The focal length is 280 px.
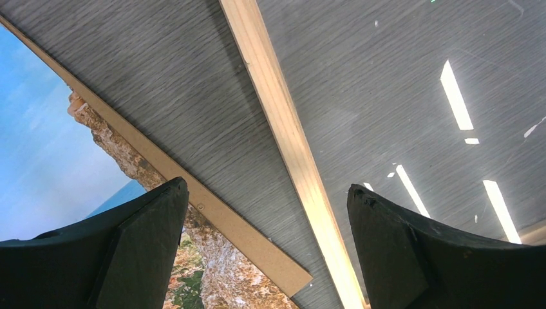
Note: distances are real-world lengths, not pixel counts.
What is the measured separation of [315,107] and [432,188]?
125mm

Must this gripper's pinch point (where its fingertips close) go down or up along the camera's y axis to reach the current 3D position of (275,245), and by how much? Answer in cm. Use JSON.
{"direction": "down", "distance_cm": 5.4}

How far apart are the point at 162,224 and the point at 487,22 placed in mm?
242

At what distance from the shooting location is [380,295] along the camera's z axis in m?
0.103

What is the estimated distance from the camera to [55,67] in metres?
0.160

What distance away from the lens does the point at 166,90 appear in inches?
6.89

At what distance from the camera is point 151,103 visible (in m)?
0.176

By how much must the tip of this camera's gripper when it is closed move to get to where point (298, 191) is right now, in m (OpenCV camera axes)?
(0.021, 0.007, 0.042)

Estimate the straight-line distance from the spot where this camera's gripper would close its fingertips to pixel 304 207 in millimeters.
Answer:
58

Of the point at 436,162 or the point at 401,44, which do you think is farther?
the point at 436,162

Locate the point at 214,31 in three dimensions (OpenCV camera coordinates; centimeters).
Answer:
(-3.6, -7.5, 16.8)

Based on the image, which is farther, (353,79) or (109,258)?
(353,79)

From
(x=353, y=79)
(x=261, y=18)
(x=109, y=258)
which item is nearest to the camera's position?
(x=109, y=258)

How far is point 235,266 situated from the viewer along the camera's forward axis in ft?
0.719

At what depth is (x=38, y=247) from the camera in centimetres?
5.5

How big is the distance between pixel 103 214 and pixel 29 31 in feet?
0.432

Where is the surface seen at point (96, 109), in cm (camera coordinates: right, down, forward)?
(-10.9, -2.8, 17.0)

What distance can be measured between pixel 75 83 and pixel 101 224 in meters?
0.120

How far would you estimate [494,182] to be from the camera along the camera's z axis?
237mm

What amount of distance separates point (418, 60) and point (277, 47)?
0.100 m

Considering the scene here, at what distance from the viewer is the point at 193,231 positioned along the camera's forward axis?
0.671ft

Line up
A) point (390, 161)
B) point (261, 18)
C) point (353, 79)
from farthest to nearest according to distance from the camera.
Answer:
point (390, 161), point (353, 79), point (261, 18)

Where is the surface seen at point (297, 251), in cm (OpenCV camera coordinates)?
(2.0, 8.0, 23.0)

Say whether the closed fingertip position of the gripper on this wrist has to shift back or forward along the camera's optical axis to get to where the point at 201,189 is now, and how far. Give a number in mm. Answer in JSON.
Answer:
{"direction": "forward", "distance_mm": 46}

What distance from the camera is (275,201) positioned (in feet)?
0.694

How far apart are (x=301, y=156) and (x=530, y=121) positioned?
19.6cm

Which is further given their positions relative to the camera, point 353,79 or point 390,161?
point 390,161
